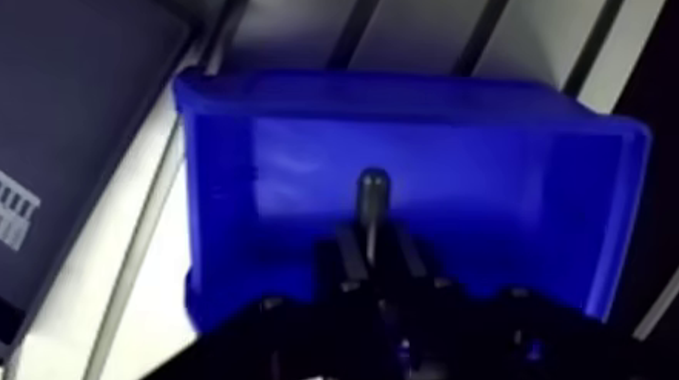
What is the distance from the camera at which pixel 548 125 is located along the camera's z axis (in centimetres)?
18.0

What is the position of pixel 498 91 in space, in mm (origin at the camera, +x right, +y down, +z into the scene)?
(61, -37, 217)

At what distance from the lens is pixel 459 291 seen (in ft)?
0.453

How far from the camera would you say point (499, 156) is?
0.263 metres

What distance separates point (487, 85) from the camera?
22.4cm

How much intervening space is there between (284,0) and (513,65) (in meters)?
0.103

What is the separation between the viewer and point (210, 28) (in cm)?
24.0

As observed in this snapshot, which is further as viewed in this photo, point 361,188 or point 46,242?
point 46,242

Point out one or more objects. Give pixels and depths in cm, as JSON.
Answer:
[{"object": "tray", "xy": [62, 90], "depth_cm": 24.2}]

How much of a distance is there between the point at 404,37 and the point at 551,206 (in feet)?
0.330

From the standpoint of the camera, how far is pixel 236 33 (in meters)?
0.242

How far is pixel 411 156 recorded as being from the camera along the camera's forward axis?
261 millimetres

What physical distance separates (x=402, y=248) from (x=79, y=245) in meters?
0.187

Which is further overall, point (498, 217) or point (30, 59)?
point (498, 217)

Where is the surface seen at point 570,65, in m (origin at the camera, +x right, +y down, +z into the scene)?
(0.106, -0.055, 0.249)

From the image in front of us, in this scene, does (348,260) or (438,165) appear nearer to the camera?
(348,260)

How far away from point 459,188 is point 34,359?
254 millimetres

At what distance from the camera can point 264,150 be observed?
0.258m
